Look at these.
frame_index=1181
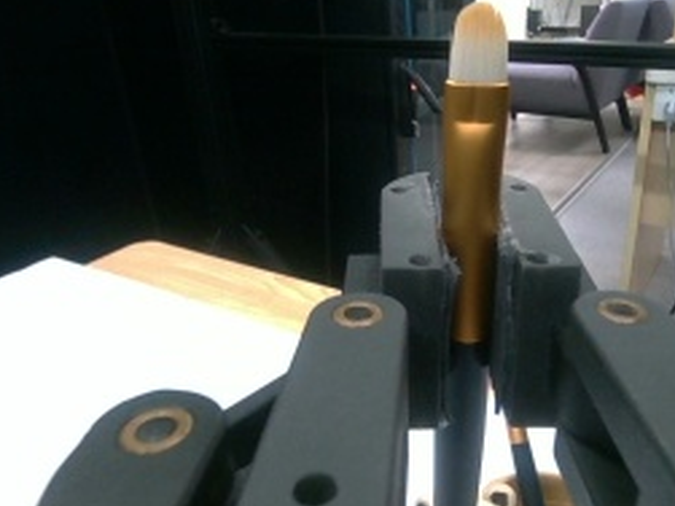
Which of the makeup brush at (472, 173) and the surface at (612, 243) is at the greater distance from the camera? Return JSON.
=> {"answer": "surface at (612, 243)"}
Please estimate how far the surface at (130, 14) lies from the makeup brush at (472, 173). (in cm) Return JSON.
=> {"answer_cm": 144.4}
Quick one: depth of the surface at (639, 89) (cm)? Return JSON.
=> {"answer_cm": 346.9}
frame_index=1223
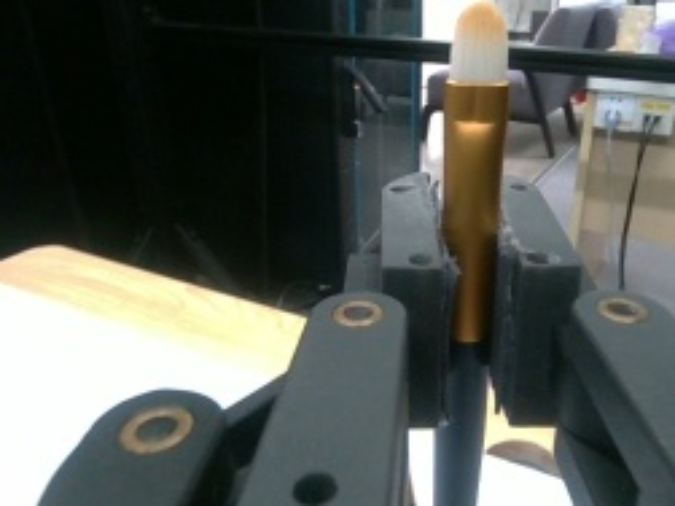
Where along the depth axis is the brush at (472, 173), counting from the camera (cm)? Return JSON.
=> {"answer_cm": 9.5}
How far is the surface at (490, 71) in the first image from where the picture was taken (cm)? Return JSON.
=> {"answer_cm": 9.2}
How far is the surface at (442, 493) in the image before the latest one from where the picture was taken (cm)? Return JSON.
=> {"answer_cm": 11.9}
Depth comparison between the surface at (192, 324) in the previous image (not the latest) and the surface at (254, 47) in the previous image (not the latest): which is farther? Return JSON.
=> {"answer": "surface at (254, 47) in the previous image (not the latest)"}
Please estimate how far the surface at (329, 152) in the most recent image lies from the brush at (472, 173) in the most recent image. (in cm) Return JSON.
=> {"answer_cm": 138.8}
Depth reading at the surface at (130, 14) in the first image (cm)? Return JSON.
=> {"answer_cm": 135.5}
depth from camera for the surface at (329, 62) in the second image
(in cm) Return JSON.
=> {"answer_cm": 137.3}
